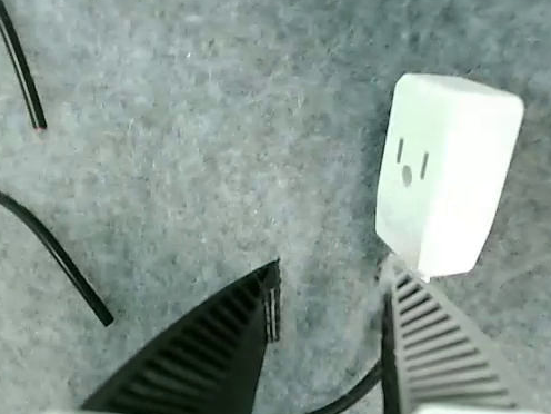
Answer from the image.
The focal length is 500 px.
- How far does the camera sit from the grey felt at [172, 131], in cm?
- 16.4 cm
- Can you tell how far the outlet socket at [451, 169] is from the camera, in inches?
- 4.4 in
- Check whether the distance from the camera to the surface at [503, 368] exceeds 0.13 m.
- no
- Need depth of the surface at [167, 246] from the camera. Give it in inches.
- 7.0 in
